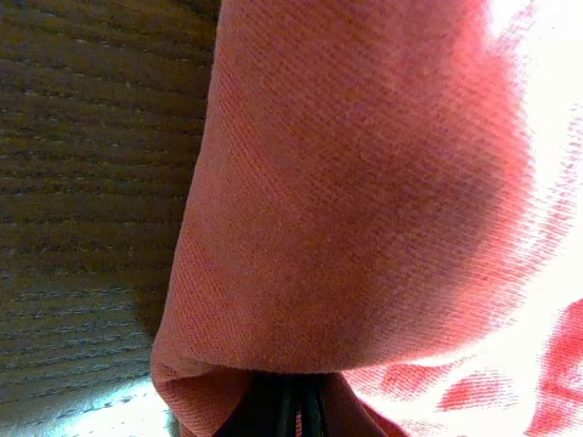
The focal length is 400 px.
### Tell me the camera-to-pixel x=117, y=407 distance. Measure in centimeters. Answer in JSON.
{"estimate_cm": 8.4}

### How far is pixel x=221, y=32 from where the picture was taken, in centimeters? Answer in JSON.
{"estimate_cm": 7.1}

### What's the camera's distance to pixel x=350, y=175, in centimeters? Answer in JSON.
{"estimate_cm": 7.5}

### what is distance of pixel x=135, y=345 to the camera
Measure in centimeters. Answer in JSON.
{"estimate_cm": 8.2}

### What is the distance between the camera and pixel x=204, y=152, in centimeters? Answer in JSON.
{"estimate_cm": 7.8}

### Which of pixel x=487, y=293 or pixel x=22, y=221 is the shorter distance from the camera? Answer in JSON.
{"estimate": "pixel x=22, y=221"}

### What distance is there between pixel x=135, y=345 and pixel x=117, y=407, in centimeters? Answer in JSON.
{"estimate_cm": 1.4}

